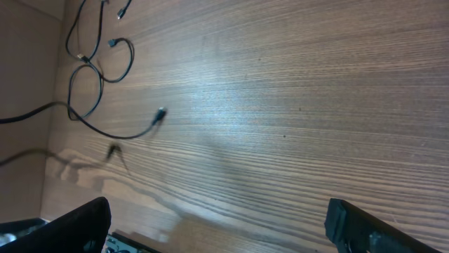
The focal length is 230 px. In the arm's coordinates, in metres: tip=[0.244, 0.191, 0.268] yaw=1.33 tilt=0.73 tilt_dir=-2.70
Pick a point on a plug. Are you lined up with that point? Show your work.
Plug: at (161, 112)
Where the gripper would land, going straight down: (315, 169)
Offset right in the picture ~ -0.319 m
Offset up in the picture ~ 0.111 m
Picture right, in the arm's axes = (cos(yaw), sin(yaw)) = (cos(1.33), sin(1.33)) = (0.238, 0.971)
Picture up, in the arm's axes = (-sin(yaw), cos(yaw)) = (-0.971, 0.238)
Move = offset right * picture right + offset up * picture up = -0.319 * (0.238, 0.971) + 0.111 * (-0.971, 0.238) = (-0.184, -0.283) m
Goal = tip + move = (0.244, 0.191) + (-0.184, -0.283) = (0.060, -0.092) m
Length of the move = sqrt((-0.184)**2 + (-0.283)**2) = 0.338 m
Lined up (within 0.02 m)? 0.338 >= 0.02, so no
